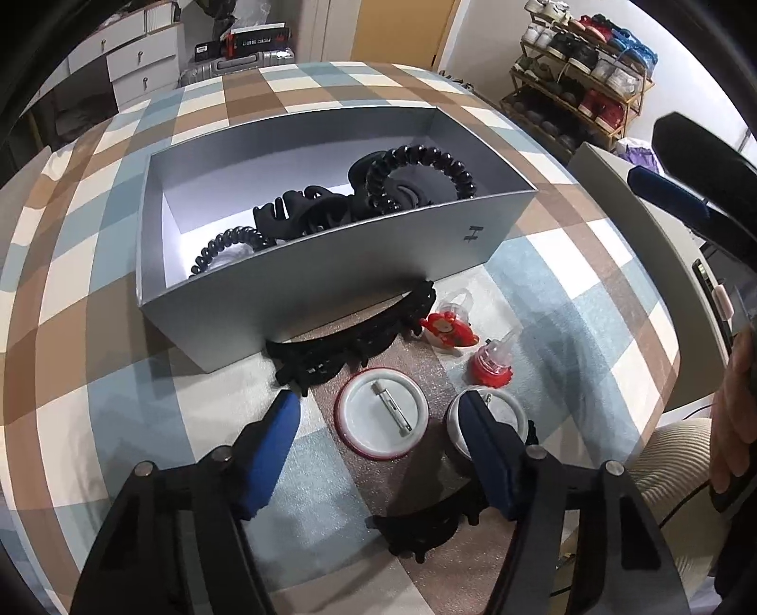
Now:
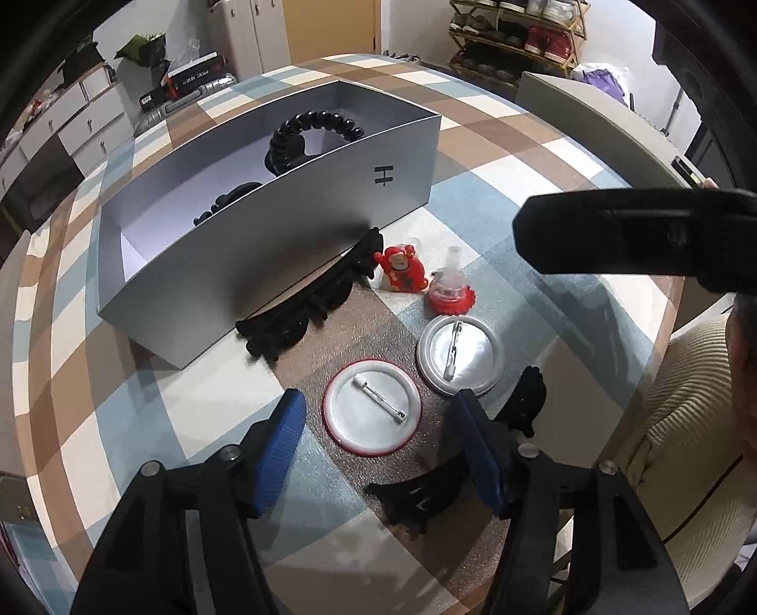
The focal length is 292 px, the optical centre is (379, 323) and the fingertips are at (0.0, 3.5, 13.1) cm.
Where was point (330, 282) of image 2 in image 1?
[378, 330]
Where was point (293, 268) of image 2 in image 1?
[338, 301]
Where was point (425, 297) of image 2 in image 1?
[468, 363]
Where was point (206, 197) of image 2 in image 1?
[269, 185]
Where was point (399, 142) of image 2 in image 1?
[503, 209]
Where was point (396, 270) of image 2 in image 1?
[443, 332]
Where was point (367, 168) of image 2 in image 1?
[465, 225]
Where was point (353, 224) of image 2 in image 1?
[411, 273]
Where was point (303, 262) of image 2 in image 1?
[350, 298]
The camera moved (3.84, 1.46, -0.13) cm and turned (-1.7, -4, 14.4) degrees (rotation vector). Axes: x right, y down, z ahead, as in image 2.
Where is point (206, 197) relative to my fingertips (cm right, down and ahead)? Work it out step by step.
Match in image 1: (269, 185)
Lens distortion: too large to triangulate
Depth by eye: about 15.8 cm
Right of the camera: about -11.7 cm
Down from the camera: about -8.5 cm
Offset = (right, down, depth) - fingertips = (-11.7, -8.5, 15.8) - (0.0, 3.5, 13.1) = (-11.7, -12.0, 2.7) cm
If I closed now, would that point be between the fingertips? no
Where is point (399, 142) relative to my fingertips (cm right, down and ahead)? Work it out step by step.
Match in image 1: (503, 209)
Lens distortion: too large to triangulate
Depth by eye: about 12.0 cm
Right of the camera: about 0.9 cm
Down from the camera: about -8.7 cm
Offset = (right, down, depth) - fingertips = (0.9, -8.7, 12.0) - (0.0, 3.5, 13.1) = (0.9, -12.2, -1.1) cm
If I closed now, would that point be between the fingertips? no
